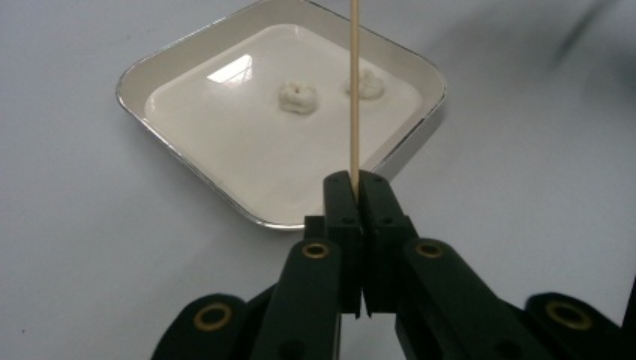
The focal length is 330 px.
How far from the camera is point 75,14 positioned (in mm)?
247

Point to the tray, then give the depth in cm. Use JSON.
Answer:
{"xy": [188, 57], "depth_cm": 20.9}

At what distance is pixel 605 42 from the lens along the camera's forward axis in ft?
0.849

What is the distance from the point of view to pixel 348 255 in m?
0.075

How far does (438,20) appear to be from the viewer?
269 millimetres

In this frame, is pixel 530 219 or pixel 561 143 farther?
pixel 561 143

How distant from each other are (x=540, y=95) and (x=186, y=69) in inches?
9.35

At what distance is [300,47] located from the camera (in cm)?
23.2

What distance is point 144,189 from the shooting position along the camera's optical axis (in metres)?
0.164

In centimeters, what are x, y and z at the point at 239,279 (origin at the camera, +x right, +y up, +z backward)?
(-3.4, -4.3, -14.1)

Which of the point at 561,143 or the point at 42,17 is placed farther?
the point at 42,17

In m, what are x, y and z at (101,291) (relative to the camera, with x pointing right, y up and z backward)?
(-0.091, -0.047, -0.135)

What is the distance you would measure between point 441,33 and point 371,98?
0.344 feet

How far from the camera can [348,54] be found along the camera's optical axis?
0.230m

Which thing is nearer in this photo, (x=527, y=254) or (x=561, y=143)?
(x=527, y=254)

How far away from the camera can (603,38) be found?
0.861 ft

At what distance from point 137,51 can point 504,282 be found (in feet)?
0.861

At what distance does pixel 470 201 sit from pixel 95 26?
0.284 m

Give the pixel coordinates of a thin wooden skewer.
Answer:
(353, 90)
